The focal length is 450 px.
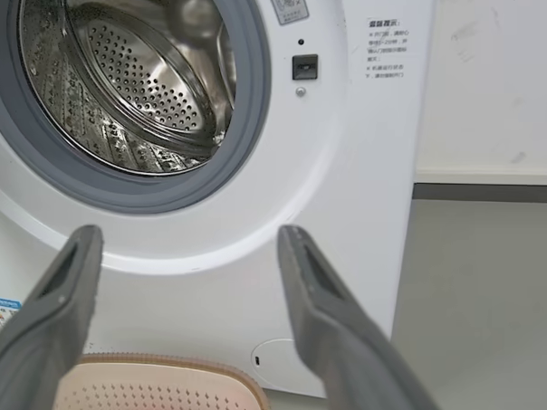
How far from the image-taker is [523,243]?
0.975m

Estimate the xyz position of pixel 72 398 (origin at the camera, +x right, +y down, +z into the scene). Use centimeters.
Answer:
(-26.6, 26.0, 55.3)

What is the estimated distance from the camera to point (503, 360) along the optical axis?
29.13 inches

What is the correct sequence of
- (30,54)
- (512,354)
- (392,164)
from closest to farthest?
(392,164) < (30,54) < (512,354)

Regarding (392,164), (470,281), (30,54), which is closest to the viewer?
(392,164)

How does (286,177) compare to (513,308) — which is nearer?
(286,177)

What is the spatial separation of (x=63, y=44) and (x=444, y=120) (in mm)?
778

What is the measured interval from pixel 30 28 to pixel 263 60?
318 millimetres

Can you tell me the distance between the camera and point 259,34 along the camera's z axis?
16.17 inches

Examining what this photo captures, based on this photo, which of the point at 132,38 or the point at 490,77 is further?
the point at 490,77

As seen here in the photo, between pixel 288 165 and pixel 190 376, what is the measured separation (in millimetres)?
292

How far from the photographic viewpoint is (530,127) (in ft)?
3.302

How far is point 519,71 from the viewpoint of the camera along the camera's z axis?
0.958m

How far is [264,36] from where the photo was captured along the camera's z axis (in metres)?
0.413

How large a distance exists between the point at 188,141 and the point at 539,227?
73.1 cm

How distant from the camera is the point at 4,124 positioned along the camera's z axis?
0.498 m

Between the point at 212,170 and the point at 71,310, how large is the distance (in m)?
0.405

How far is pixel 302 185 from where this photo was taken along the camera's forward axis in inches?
18.86

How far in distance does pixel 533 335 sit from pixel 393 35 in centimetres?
61.1

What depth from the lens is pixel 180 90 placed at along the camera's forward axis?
2.712 ft

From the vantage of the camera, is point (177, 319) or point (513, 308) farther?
point (513, 308)

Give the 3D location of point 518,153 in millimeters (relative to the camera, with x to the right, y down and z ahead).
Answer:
(496, -106, 1038)

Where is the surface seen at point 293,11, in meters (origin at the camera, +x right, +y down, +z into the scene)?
(0.015, -0.165, 0.396)
